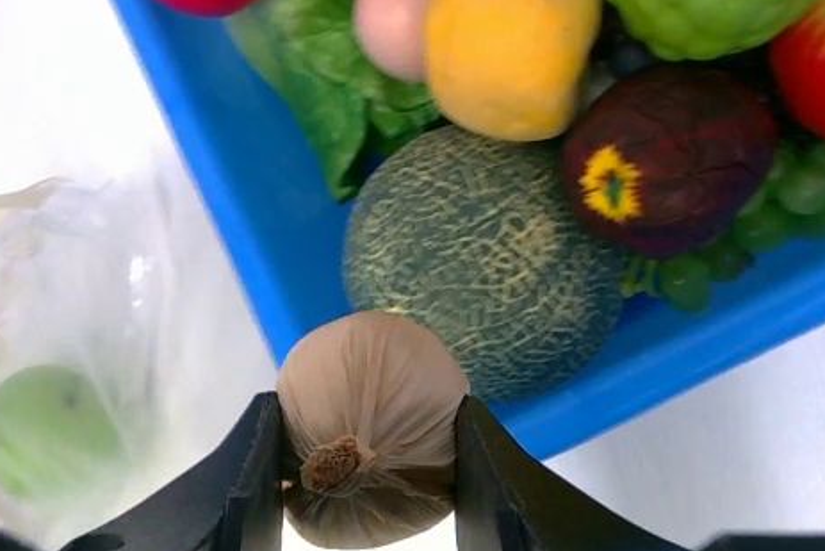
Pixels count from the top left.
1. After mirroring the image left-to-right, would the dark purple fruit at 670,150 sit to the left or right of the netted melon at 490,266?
left
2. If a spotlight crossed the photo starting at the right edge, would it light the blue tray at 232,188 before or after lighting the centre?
after
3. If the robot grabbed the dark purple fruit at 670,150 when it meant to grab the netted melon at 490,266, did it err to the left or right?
right
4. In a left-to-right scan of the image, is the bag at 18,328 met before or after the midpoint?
before
